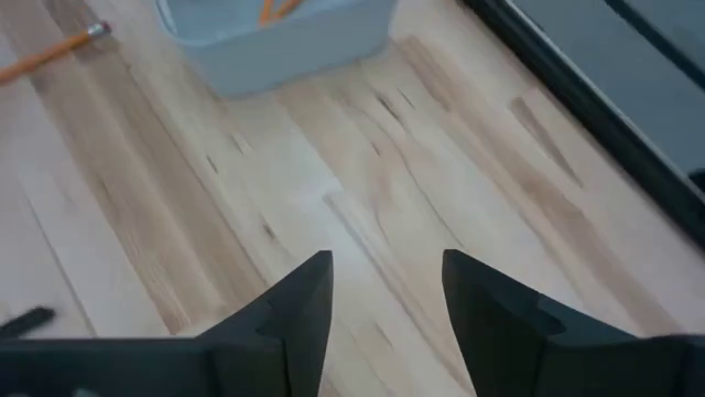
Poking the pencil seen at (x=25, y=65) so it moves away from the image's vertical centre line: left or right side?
right
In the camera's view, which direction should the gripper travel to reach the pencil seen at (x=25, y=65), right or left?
left
